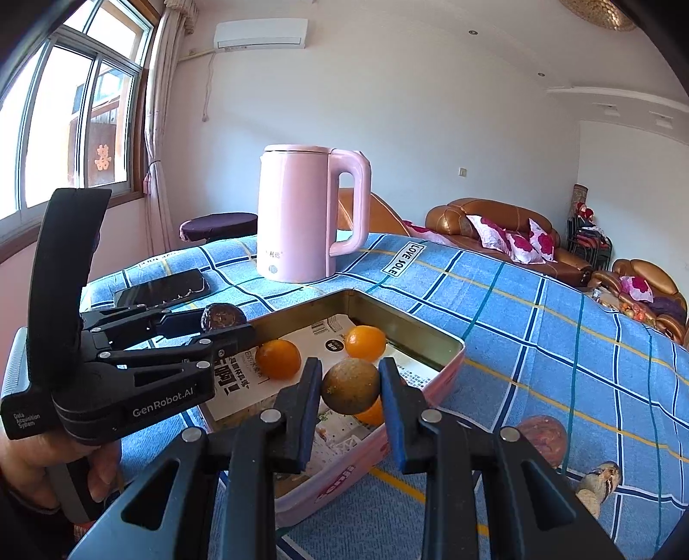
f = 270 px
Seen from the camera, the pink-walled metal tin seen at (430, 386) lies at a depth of 16.5cm.
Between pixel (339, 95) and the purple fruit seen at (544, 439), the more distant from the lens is pixel (339, 95).
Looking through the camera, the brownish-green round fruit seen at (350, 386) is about 10.5cm away.
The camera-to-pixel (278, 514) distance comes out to 9.0cm.
